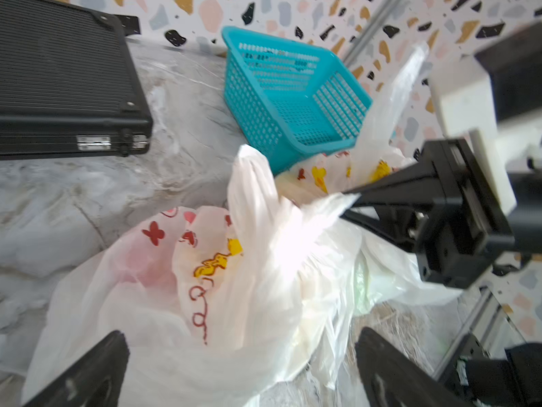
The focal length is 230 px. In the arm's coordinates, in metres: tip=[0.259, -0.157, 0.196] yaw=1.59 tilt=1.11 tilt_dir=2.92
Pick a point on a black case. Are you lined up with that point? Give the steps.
Black case: pixel (30, 85)
Where the gripper would land if lowered vertically: (165, 359)
Error right in the image ≈ -0.186 m
Error up in the image ≈ 0.218 m
Image right, in the arm's axes = (cos(yaw), sin(yaw)) = (cos(1.59), sin(1.59)) = (-0.019, 1.000)
Image up, in the arm's axes = (-sin(yaw), cos(yaw)) = (-1.000, -0.019)
Move = error right * image right + error up * image up = -0.186 * (-0.019, 1.000) + 0.218 * (-1.000, -0.019) = (-0.214, -0.190) m
Goal = tip + move = (0.259, -0.157) + (-0.214, -0.190) = (0.045, -0.347) m
Length of the move = sqrt((-0.214)^2 + (-0.190)^2) = 0.286 m
Lined up (within 0.02 m)? 0.286 >= 0.02, so no
